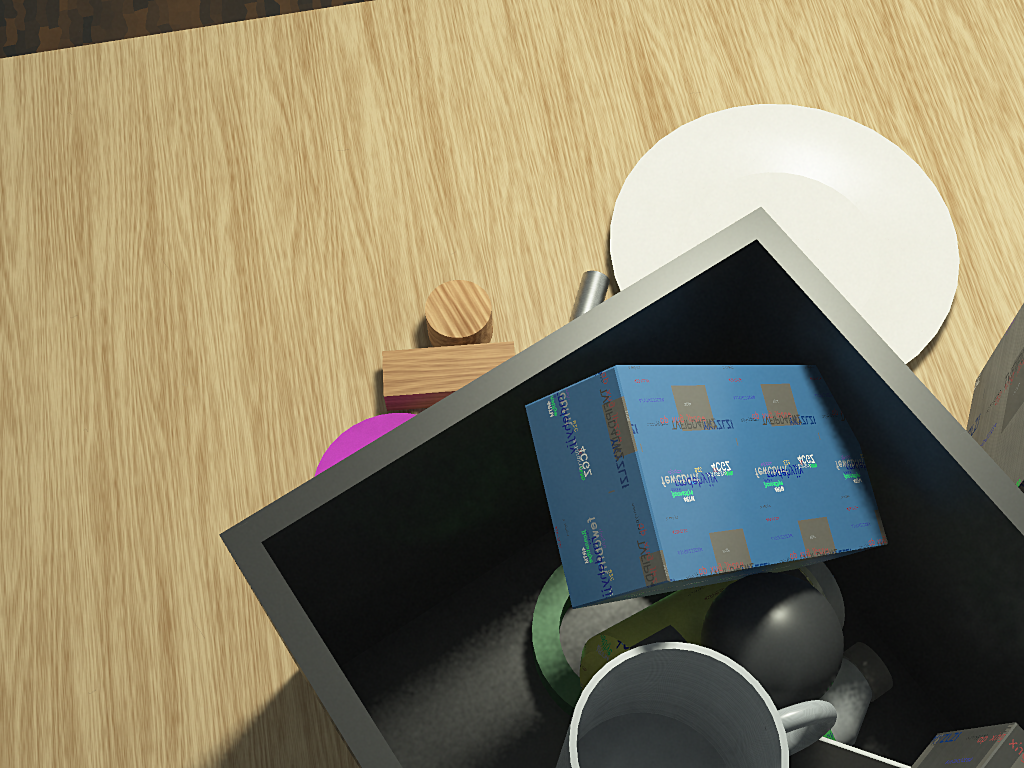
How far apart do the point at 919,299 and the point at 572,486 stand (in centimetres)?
38.5

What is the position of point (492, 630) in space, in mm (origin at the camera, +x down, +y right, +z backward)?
(143, -11, -803)

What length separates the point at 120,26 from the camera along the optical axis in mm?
1827

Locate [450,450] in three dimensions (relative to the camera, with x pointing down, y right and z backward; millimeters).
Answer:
(31, -29, -644)

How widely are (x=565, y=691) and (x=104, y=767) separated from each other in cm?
26.2

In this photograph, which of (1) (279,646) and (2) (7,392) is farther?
(2) (7,392)

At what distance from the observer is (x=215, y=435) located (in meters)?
0.866

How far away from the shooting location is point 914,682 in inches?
30.89

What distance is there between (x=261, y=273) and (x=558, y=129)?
0.754 ft

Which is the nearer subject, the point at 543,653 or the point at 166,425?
the point at 543,653

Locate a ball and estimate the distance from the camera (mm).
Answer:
(777, 635), 625 mm

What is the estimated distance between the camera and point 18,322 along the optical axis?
0.906 metres

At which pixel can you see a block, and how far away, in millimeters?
(436, 371), 860 millimeters

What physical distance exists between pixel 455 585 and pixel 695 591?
0.520ft

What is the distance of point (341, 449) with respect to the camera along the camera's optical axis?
2.807 ft

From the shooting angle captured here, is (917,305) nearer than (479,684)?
No

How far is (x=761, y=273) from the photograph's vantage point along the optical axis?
0.680 metres

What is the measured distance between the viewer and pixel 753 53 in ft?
3.261

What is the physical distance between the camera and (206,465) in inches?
33.74
